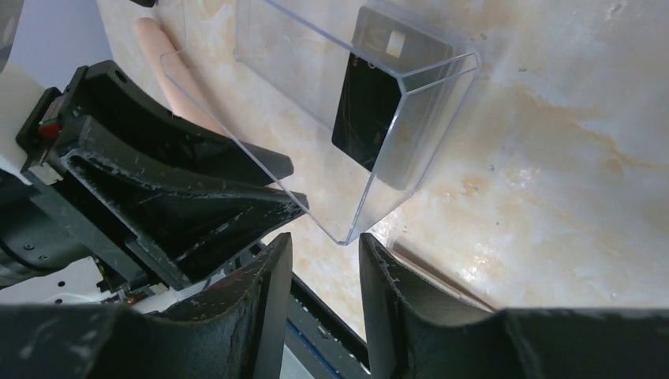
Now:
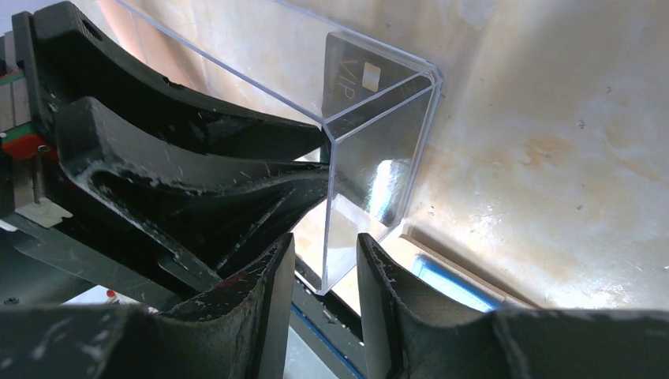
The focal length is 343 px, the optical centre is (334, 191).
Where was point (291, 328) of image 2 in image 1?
[287, 346]
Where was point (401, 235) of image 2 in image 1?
hidden
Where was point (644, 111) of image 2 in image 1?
[522, 161]
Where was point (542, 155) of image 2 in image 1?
[472, 188]
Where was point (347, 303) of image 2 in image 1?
[341, 318]
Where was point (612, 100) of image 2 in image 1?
[506, 154]
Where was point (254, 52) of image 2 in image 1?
[274, 108]
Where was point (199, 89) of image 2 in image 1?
[224, 132]
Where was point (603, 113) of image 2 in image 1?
[503, 161]
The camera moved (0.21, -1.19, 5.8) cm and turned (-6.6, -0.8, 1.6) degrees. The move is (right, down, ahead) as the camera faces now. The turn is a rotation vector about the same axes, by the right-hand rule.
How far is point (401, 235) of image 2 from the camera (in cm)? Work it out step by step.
Same point in image 1: hidden, so can't triangulate
Depth by eye ≈ 19.4 cm
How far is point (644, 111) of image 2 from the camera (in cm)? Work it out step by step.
Same point in image 1: (522, 161)
Lens distortion: small
Corrected for the turn = (522, 161) rotated by (6.6, 0.8, -1.6) degrees = (530, 115)
Parallax in x = 530 - 644 = -114 px
Pixels from centre = 530 - 334 = 196 px
Depth = (focal length * move right - pixels from centre * move ahead) / parallax = (343 * 0.21 - 196 * 5.8) / (-114) = (72.03 - 1136.8) / (-114) = -1064.77 / (-114) = 9.3 cm
